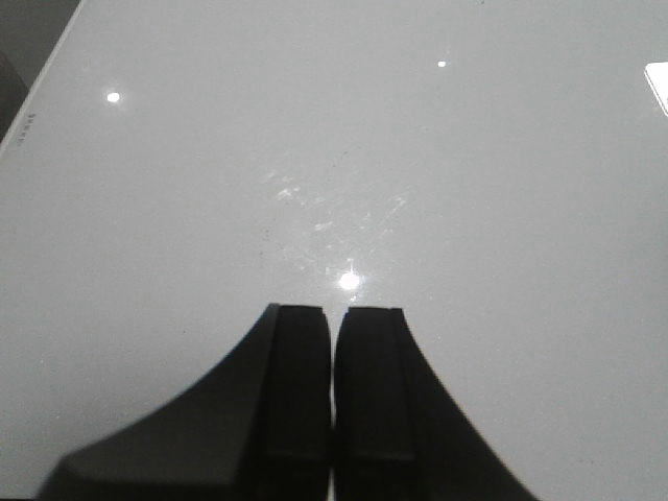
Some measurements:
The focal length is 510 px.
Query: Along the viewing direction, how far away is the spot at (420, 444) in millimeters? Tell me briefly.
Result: It's 74 mm away.
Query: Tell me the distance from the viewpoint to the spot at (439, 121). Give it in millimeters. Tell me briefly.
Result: It's 441 mm away.
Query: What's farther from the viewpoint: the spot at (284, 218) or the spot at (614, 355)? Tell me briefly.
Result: Farther: the spot at (284, 218)
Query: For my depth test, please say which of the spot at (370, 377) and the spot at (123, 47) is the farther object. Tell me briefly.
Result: The spot at (123, 47) is further away.
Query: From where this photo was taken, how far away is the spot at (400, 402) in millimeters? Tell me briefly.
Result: Maybe 83 mm.
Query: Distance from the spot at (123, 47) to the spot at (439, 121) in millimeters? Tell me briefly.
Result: Roughly 359 mm.
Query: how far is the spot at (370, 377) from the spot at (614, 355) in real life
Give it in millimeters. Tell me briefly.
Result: About 271 mm, straight-line.
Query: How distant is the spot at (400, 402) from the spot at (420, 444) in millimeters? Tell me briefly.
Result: roughly 10 mm
